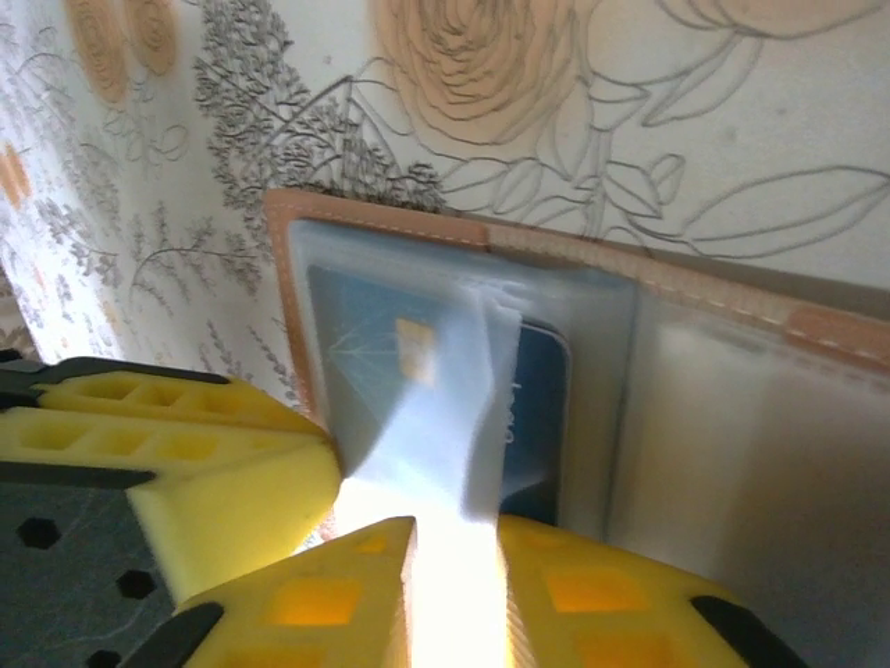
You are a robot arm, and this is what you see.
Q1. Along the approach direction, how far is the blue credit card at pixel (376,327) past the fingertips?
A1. About 2.2 cm.

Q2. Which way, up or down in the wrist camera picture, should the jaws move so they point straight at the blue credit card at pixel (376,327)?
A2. Up.

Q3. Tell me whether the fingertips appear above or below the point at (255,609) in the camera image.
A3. Above.

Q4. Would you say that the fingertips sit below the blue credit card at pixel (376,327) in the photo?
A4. Yes.

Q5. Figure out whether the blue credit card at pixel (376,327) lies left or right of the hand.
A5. Left.

